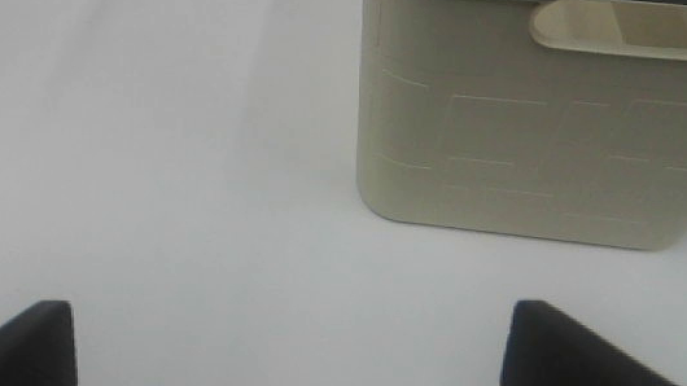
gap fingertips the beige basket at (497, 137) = 26 centimetres
